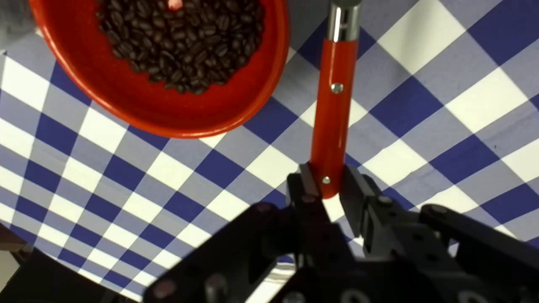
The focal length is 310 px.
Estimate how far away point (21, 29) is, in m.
0.23
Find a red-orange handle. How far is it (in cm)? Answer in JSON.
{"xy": [339, 51], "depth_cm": 13.7}
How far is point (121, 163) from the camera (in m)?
0.35
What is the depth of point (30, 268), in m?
1.13
